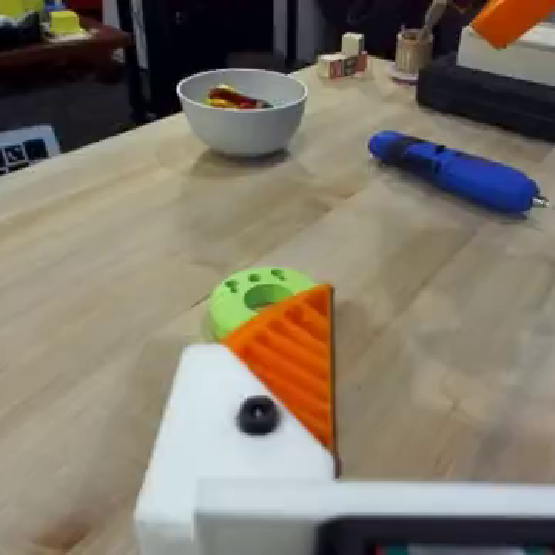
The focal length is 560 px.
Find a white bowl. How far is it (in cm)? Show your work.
Position in the image: (238, 131)
Opposite edges: (184, 109), (301, 116)
Size in the image = sqrt((301 - 184)^2 + (116 - 109)^2) = 117 px
Physical size: about 12.9 cm
Distance from the camera = focal length * physical size / size in the image = 560 * 12.9 / 117 = 61.7 cm
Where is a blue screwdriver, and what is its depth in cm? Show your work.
Position in the image: (475, 178)
Opposite edges: (368, 143), (548, 203)
Size in the image = sqrt((548 - 368)^2 + (203 - 143)^2) = 190 px
Physical size: about 21.5 cm
Distance from the camera = focal length * physical size / size in the image = 560 * 21.5 / 190 = 63.4 cm
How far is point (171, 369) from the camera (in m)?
0.39
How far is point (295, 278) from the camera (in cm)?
44.7
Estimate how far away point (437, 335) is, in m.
0.43
